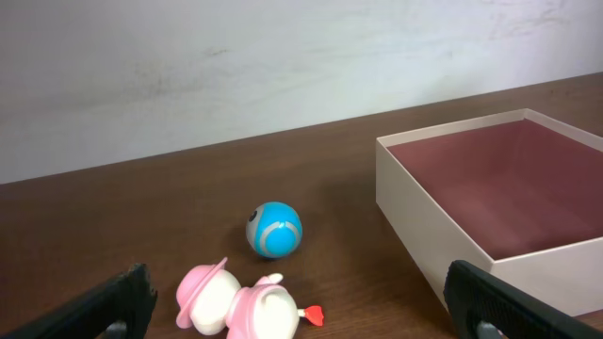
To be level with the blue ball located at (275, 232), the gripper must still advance 174 mm.
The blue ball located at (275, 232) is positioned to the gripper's left.
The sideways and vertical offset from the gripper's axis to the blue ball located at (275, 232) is 26 mm to the left and 116 mm down.
